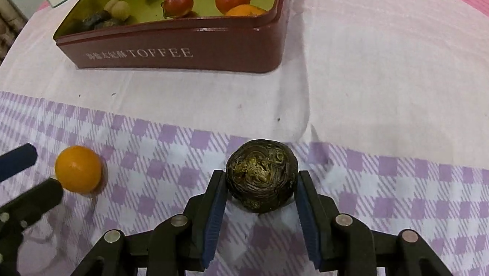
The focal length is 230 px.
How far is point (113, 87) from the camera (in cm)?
17.5
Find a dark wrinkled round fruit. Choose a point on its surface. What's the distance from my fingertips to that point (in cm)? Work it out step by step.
Where the fingertips would meet: at (262, 182), depth ≈ 12.9 cm
Dark wrinkled round fruit: at (262, 170), depth ≈ 10.8 cm
Ahead = object depth − fingertip depth = 10.8 − 12.9 = -2.1 cm
Right of the fingertips ≈ 0.0 cm
Down from the fingertips ≈ -1.2 cm
Straight-line distance = √(ahead² + right² + down²) = √((-2.1)² + 0.0² + (-1.2)²) = 2.4 cm
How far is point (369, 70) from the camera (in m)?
0.16
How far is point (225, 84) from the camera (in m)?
0.16
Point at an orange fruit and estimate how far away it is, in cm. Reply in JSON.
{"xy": [77, 167], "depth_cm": 11.3}
